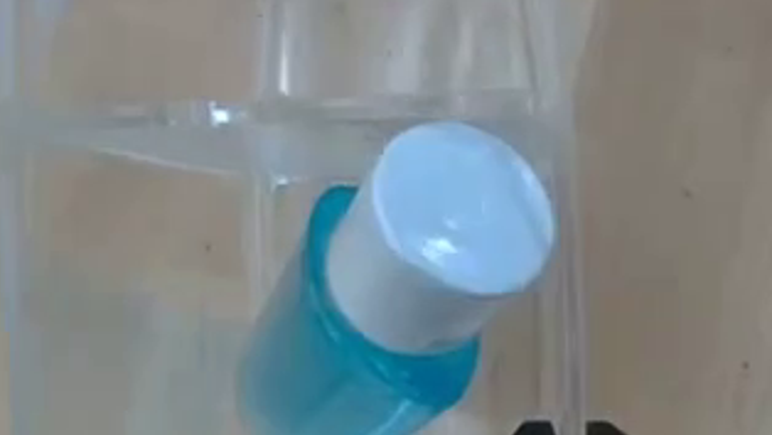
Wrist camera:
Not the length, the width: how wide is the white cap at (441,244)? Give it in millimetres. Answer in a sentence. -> Edge to edge, the white cap at (441,244) spans 20 millimetres.
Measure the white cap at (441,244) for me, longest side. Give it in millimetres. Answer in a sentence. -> The maximum extent of the white cap at (441,244) is roughly 28 millimetres.
